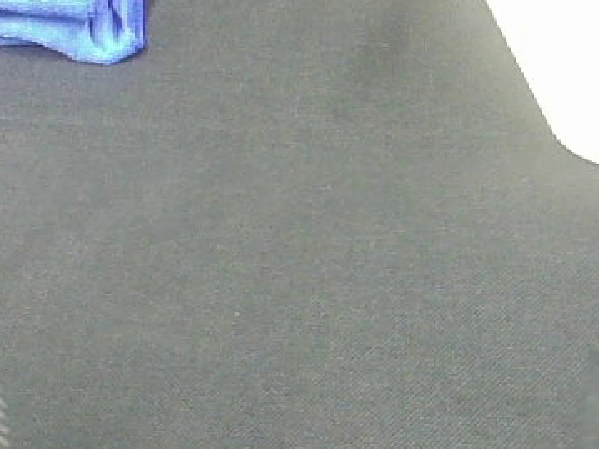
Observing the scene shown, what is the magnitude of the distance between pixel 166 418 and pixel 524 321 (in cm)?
16.9

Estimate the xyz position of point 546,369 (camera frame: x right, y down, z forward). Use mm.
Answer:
(110, 65, 378)

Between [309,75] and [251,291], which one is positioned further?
[309,75]

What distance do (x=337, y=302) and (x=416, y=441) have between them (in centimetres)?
7.4

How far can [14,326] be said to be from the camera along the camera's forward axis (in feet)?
1.28

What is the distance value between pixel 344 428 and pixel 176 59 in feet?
0.81

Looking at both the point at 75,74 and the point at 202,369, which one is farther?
the point at 75,74

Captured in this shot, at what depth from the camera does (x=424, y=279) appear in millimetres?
405

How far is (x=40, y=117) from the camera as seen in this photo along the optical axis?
1.534 feet

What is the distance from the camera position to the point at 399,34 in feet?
1.66

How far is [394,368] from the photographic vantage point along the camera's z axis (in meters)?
0.38

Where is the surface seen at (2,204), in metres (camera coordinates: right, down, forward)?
(-0.154, -0.010, 0.432)

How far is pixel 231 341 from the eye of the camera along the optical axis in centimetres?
38.7

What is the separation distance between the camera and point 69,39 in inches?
19.04

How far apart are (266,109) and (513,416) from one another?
213mm

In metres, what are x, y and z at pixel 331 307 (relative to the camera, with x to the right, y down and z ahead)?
(0.015, 0.039, 0.396)

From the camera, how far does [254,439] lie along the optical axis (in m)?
0.36

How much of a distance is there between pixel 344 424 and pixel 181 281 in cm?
10.5

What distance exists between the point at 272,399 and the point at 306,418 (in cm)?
1.7

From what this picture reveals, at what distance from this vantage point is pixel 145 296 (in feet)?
1.31
